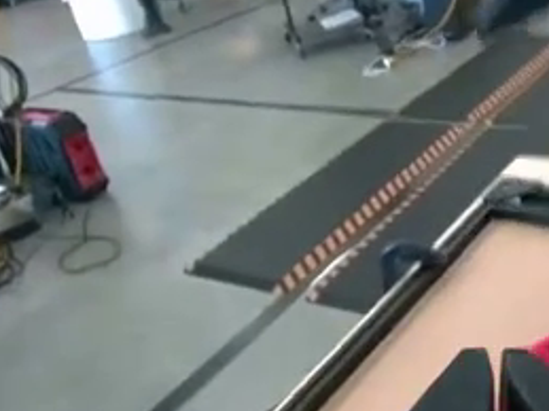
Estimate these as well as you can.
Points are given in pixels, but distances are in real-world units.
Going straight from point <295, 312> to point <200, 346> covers 1.1 ft.
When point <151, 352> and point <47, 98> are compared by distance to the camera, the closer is point <151, 352>.
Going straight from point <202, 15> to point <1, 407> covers 17.9 ft.
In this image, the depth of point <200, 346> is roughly 7.9 ft.
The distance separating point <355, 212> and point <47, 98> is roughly 11.0 ft.
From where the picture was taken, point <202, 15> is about 23.8 ft away.
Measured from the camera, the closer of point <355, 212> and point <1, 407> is point <1, 407>.
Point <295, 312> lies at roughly 8.0 ft from the camera.
